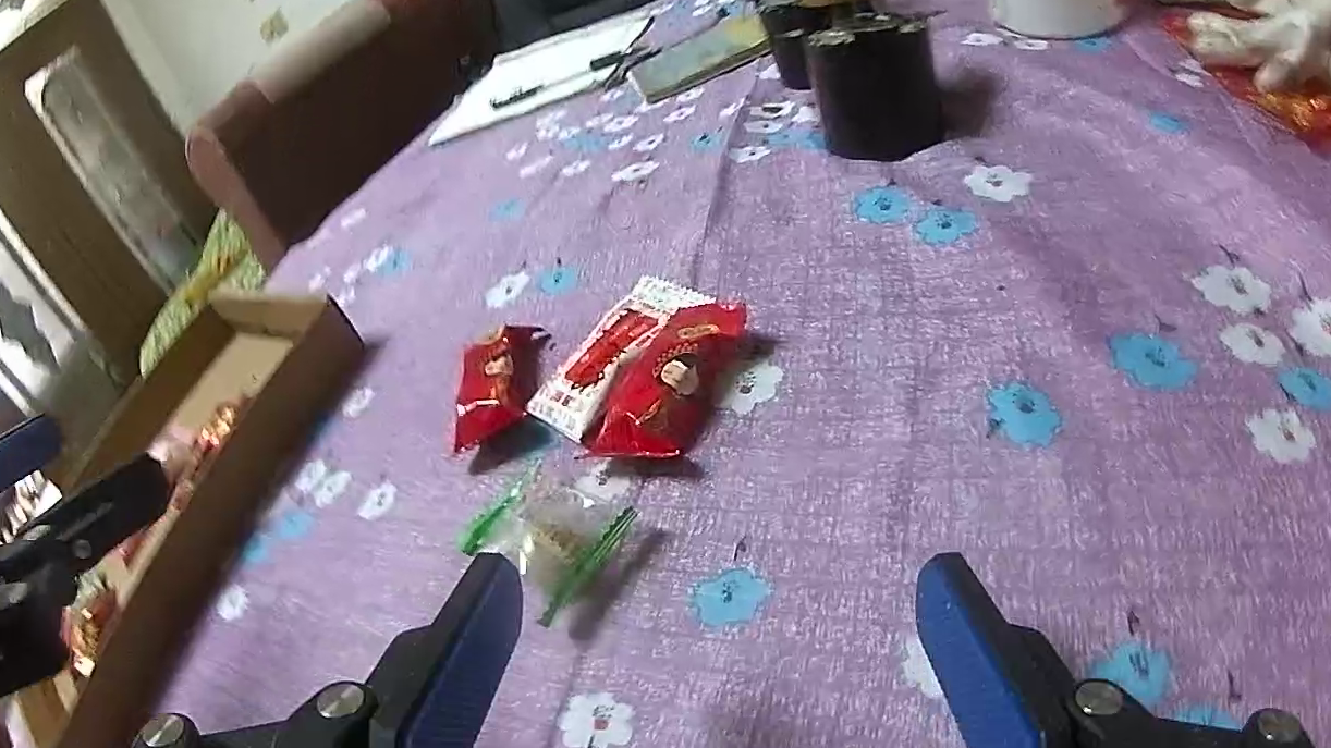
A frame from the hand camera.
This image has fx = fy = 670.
Side to side, the width of the dark red snack packet at [660, 400] is about 3 centimetres.
Between the box at [285, 384] and the dark red snack packet at [660, 400], the distance is 22 centimetres.
